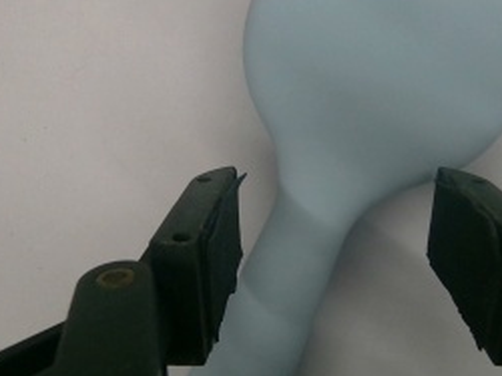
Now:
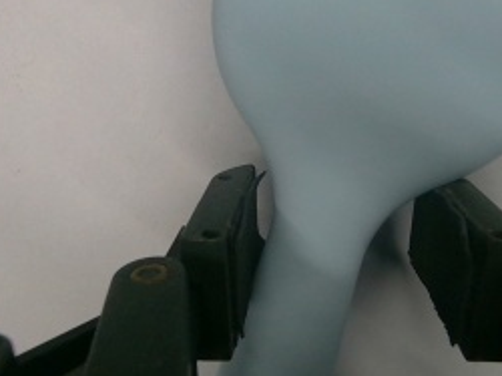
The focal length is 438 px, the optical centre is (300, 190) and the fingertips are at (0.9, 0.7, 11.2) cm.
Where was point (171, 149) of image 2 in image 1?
[195, 138]
